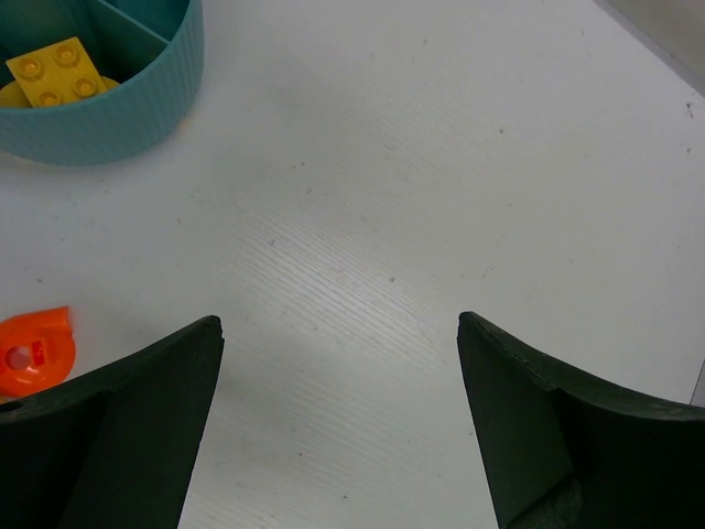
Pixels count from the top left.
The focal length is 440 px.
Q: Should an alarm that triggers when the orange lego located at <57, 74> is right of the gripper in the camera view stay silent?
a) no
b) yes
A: b) yes
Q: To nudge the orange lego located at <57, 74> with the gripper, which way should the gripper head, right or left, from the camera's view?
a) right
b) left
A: b) left
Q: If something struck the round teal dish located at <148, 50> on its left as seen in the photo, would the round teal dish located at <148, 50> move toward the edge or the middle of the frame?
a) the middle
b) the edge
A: a) the middle
